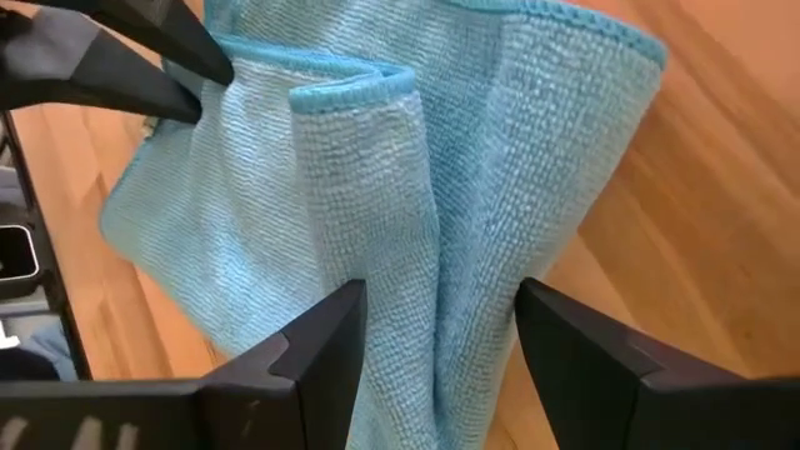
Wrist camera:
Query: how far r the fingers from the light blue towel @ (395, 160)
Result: 0.038 meters
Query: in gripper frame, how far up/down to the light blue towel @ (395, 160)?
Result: up by 0.034 meters
